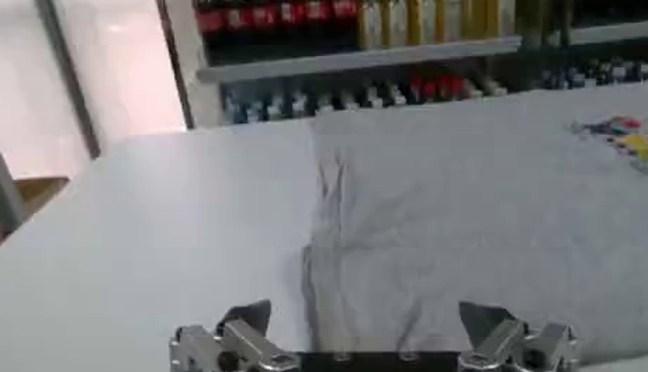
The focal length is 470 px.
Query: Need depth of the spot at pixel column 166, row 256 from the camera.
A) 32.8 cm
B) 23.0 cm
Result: A
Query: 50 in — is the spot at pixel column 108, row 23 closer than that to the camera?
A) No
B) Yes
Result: A
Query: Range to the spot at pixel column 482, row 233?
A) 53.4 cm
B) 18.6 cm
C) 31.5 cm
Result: C
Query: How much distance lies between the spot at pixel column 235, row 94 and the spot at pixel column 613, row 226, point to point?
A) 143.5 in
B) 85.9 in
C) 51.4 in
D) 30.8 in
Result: C
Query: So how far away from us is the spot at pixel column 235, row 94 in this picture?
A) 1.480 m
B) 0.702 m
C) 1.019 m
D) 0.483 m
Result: A
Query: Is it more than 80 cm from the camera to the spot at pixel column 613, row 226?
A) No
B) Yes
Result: A
